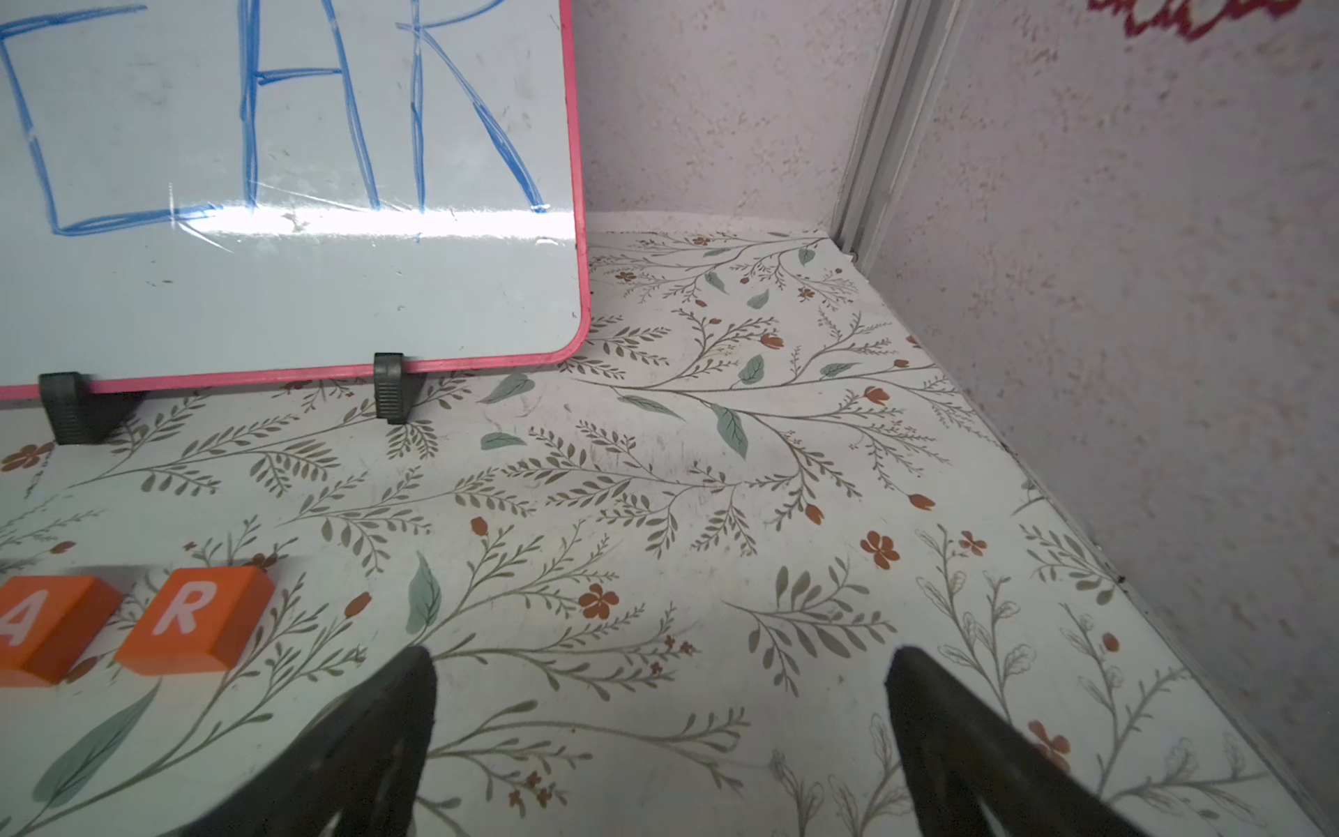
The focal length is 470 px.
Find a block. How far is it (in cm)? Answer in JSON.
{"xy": [192, 632], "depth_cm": 15.8}
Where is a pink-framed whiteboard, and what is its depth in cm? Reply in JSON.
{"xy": [402, 231], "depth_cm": 23.7}
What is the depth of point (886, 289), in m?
0.459
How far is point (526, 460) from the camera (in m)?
0.236
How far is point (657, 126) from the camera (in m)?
0.415
